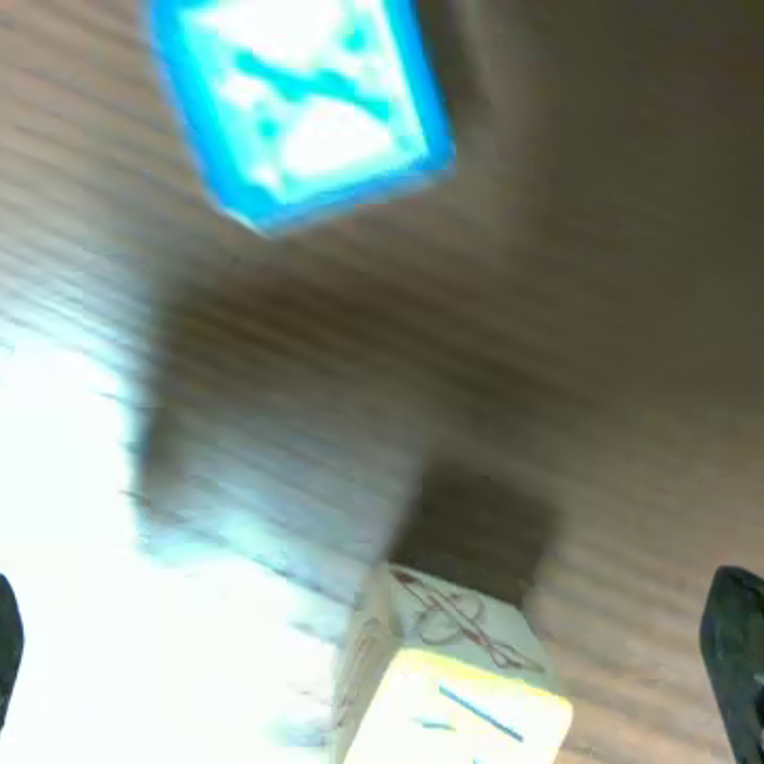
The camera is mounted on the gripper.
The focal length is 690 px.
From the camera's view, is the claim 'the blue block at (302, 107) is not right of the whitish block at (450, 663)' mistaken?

no

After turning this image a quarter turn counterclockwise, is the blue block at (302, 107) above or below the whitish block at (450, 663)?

below

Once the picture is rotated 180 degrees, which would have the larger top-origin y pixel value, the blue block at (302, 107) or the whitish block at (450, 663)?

the blue block

